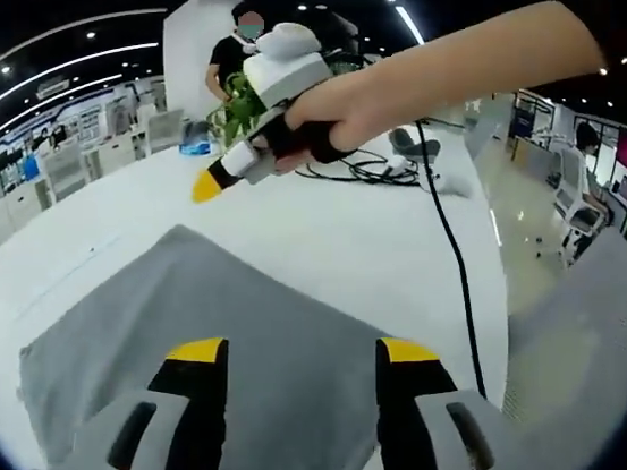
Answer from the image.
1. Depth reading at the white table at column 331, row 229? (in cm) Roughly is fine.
35
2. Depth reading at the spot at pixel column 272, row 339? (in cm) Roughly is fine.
20
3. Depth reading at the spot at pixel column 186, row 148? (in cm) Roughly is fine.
74
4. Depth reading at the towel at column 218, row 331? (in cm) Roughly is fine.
20
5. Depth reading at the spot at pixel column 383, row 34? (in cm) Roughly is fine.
367
